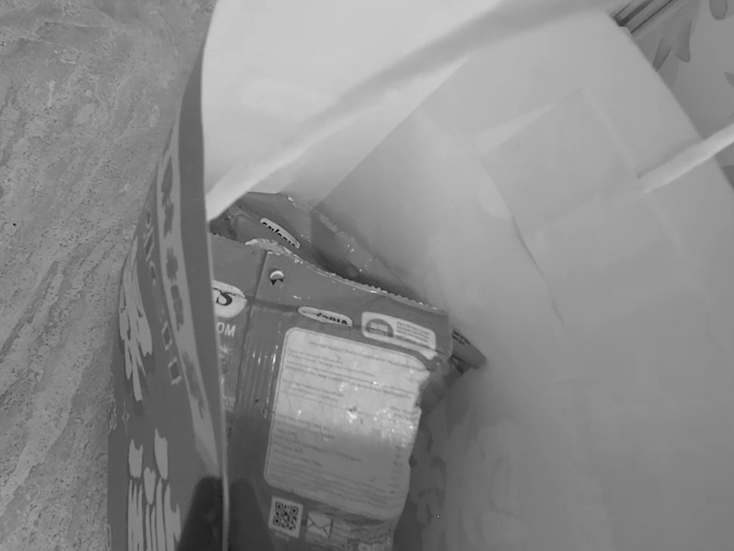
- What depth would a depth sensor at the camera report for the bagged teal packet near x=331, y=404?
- Approx. 0.187 metres
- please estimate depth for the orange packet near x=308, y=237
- Approx. 0.240 metres
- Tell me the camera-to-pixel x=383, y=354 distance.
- Approx. 0.195 metres
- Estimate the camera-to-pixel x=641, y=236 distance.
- Approx. 0.180 metres
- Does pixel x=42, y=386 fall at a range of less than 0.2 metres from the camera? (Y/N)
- N
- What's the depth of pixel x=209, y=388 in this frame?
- Approx. 0.081 metres
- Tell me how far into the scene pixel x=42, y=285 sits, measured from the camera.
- Approx. 0.285 metres
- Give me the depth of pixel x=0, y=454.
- Approx. 0.249 metres
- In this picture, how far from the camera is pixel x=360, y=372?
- Approx. 0.190 metres
